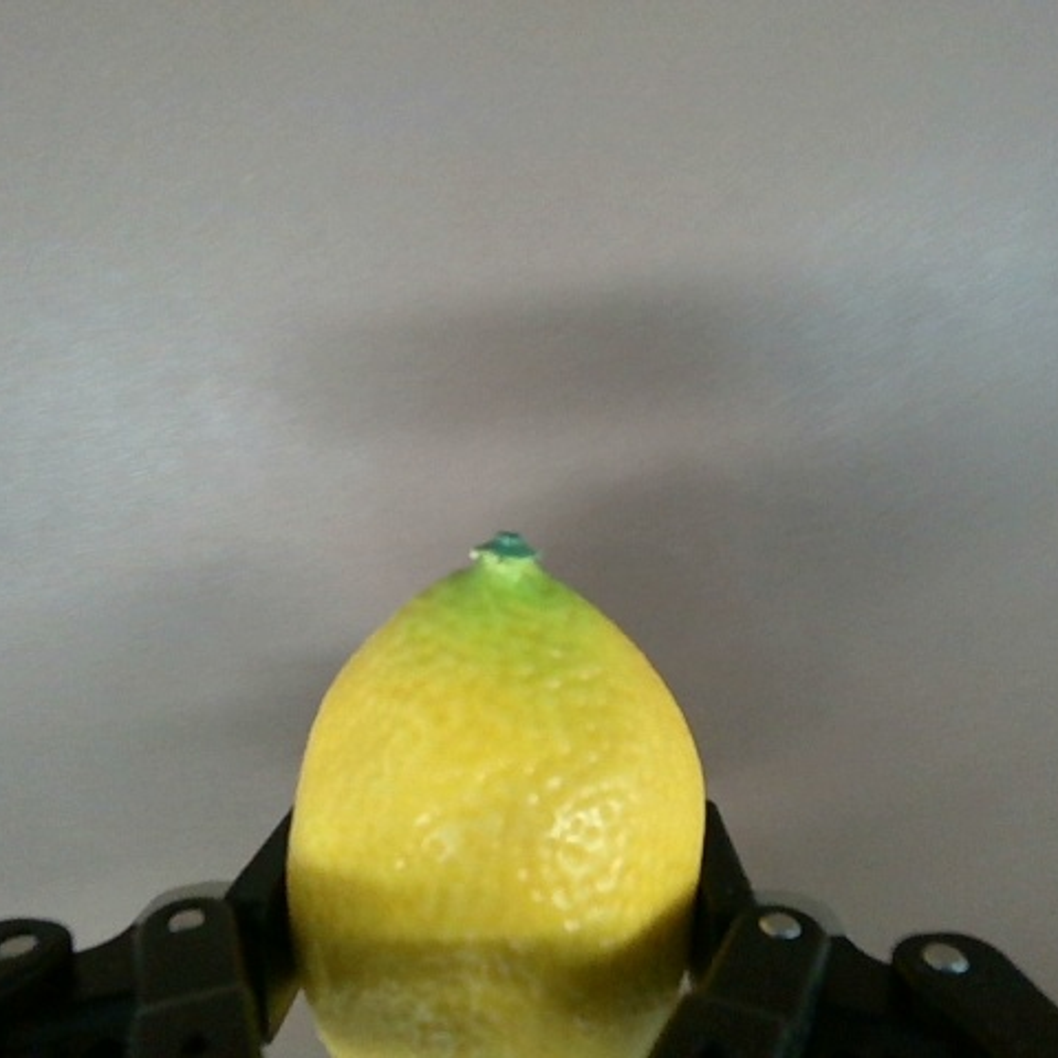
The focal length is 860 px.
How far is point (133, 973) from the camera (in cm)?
10.3
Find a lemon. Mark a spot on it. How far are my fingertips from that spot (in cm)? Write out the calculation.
Where the fingertips would meet: at (506, 861), depth ≈ 16.4 cm
Lemon: at (497, 836), depth ≈ 10.1 cm
Ahead = object depth - fingertip depth = 10.1 - 16.4 = -6.3 cm
Right of the fingertips ≈ 0.3 cm
Down from the fingertips ≈ -2.7 cm
Straight-line distance = √(ahead² + right² + down²) = √((-6.3)² + 0.3² + (-2.7)²) = 6.9 cm
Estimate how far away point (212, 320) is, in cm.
20.5
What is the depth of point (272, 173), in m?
0.20
